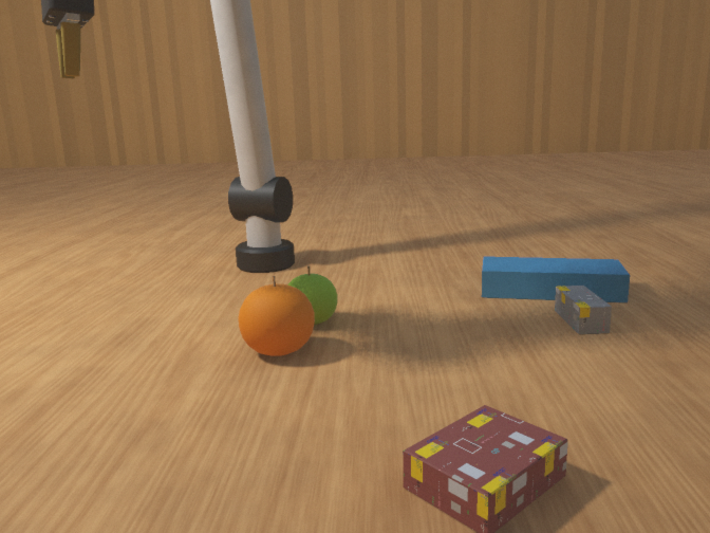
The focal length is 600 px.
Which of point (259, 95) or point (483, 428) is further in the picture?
point (259, 95)

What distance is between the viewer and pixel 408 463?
36.8cm

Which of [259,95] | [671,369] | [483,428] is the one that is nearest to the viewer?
[483,428]

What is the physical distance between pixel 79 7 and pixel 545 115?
8.317 ft

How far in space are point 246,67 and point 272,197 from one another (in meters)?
0.178

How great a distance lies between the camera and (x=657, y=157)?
8.064 feet

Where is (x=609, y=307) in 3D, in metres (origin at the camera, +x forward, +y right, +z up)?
(0.606, 0.258, -0.041)

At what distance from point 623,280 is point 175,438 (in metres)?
0.524

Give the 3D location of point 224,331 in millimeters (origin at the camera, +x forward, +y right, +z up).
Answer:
(659, -142, -71)

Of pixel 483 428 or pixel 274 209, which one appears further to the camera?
pixel 274 209

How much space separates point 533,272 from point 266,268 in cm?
38.1

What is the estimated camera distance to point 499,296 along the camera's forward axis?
2.414ft

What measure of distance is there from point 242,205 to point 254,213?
20 mm

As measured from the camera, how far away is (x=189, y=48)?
8.911 feet

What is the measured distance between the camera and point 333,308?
2.157 feet

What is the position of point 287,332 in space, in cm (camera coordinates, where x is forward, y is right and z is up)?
(55.7, -6.2, -6.1)

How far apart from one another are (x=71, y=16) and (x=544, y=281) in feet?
1.827

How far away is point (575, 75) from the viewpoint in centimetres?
268.6

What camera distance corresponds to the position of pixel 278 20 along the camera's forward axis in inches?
105.23

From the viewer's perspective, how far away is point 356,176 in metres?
2.107

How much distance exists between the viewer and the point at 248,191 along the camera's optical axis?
0.872 meters

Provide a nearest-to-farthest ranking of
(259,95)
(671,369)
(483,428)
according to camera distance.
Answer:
1. (483,428)
2. (671,369)
3. (259,95)
